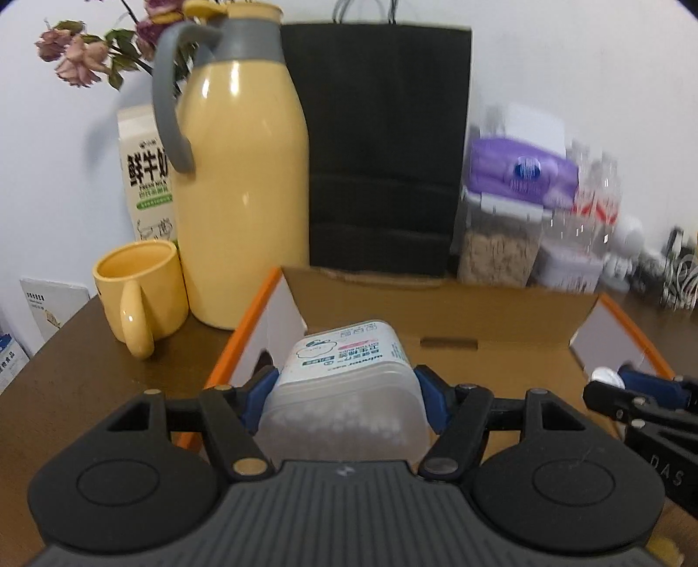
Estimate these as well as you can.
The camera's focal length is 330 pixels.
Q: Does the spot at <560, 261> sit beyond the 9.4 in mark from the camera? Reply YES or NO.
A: YES
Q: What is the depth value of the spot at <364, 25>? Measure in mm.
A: It's about 279 mm away.
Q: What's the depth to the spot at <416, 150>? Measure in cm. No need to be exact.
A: The spot at <416, 150> sits about 34 cm away.
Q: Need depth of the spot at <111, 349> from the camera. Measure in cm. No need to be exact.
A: Approximately 26 cm.
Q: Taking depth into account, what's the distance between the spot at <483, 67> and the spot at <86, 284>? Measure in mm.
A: Around 958 mm, point to point.
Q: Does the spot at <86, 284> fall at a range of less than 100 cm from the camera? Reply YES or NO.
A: YES
